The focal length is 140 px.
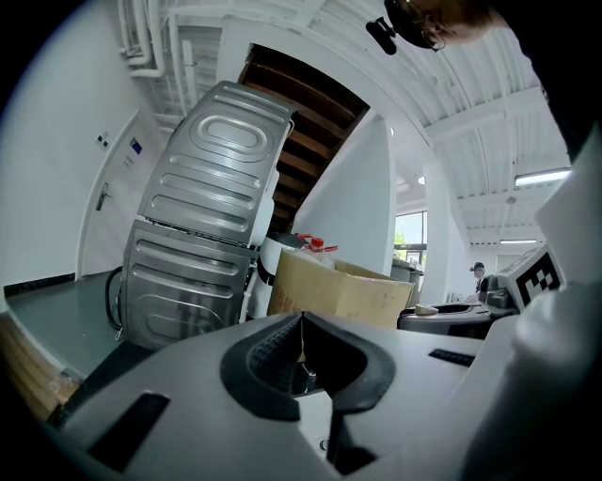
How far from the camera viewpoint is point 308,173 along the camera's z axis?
1641 mm

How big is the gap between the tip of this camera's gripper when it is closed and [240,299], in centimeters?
50.9

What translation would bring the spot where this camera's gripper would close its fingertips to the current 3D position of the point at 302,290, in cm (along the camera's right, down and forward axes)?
(-0.3, 13.3, 41.6)

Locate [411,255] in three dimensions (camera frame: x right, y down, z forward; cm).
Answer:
(376.6, 44.2, 413.1)

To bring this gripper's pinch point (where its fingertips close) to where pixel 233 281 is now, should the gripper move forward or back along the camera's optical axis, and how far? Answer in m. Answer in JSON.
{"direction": "forward", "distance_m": 0.399}

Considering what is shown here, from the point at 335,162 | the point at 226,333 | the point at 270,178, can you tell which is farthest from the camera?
the point at 335,162

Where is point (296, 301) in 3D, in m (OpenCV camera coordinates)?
(-0.017, 0.236, 0.542)

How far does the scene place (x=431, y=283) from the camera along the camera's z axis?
109.0 centimetres

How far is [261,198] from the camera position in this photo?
0.565 metres

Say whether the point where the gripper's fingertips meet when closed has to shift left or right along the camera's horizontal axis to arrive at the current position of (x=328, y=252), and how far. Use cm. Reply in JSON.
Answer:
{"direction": "right", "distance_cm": 12.4}

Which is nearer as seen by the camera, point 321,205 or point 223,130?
point 223,130

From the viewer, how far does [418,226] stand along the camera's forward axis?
399.7 centimetres

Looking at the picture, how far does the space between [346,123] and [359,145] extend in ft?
0.955

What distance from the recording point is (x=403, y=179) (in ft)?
8.862

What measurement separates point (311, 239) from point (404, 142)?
1.713m

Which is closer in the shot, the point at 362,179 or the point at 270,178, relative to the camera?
the point at 270,178

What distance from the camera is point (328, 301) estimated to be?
41.1 cm

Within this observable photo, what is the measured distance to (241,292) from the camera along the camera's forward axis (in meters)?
0.521

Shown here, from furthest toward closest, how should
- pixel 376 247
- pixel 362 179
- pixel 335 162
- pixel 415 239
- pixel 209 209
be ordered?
1. pixel 415 239
2. pixel 335 162
3. pixel 362 179
4. pixel 376 247
5. pixel 209 209

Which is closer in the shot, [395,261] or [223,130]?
[223,130]

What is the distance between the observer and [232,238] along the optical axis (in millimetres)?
511

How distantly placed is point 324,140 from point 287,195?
35.31 inches

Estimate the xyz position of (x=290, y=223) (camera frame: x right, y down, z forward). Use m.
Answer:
(-0.186, -0.325, 2.399)

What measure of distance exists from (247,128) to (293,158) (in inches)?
45.26

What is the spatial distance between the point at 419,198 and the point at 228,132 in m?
4.587

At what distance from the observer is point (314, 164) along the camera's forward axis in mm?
1668

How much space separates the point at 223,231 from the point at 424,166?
2.188 meters
